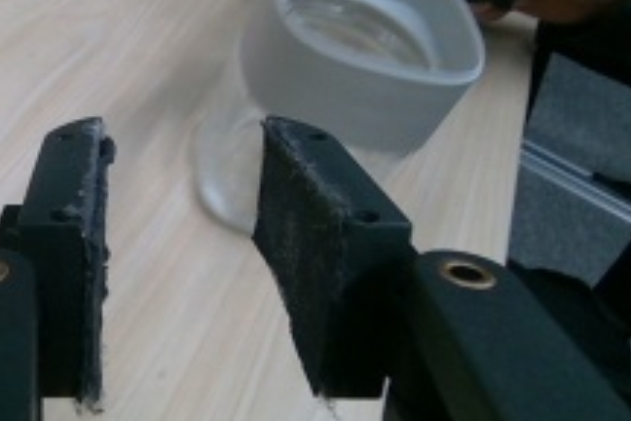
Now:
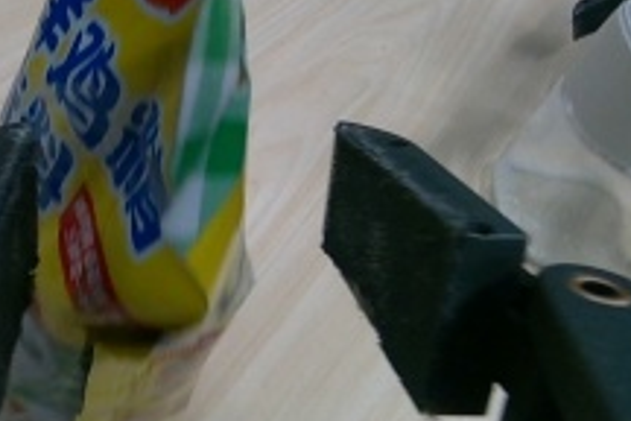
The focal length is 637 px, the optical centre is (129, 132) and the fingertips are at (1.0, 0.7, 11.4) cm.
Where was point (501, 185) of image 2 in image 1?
[203, 146]
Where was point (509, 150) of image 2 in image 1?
[211, 107]
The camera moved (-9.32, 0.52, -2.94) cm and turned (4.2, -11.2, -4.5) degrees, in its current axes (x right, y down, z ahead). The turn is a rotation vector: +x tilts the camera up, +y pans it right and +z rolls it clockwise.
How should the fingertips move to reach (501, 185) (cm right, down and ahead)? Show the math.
Match in image 1: (203, 146)
Lens distortion: small
Without the rotation = (203, 146) rotated by (-4.2, 11.2, 4.5) degrees = (331, 206)
Disparity in x = 331 - 501 = -170 px
Pixels from centre = 331 - 129 = 202 px
Depth = (focal length · move right - pixels from centre · move ahead) / disparity = (637 · (-9.32) - 202 · (-2.94)) / (-170) = (-5936.84 - (-593.88)) / (-170) = -5342.96 / (-170) = 31.4 cm
Right of the camera ≈ 18.5 cm
Down from the camera ≈ 2.7 cm
From the fingertips = (right, down, depth) - fingertips = (18.5, 2.7, 31.4) - (1.0, 0.7, 11.4) = (17.5, 2.0, 20.0) cm
Between the fingers? no
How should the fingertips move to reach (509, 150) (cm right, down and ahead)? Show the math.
Match in image 1: (211, 107)
Lens distortion: small
Without the rotation = (211, 107) rotated by (-4.2, 11.2, 4.5) degrees = (342, 166)
Disparity in x = 342 - 509 = -167 px
Pixels from centre = 342 - 129 = 213 px
Depth = (focal length · move right - pixels from centre · move ahead) / disparity = (637 · (-9.32) - 213 · (-2.94)) / (-167) = (-5936.84 - (-626.22)) / (-167) = -5310.62 / (-167) = 31.8 cm
Right of the camera ≈ 19.2 cm
Down from the camera ≈ 0.9 cm
From the fingertips = (right, down, depth) - fingertips = (19.2, 0.9, 31.8) - (1.0, 0.7, 11.4) = (18.2, 0.2, 20.4) cm
Between the fingers? no
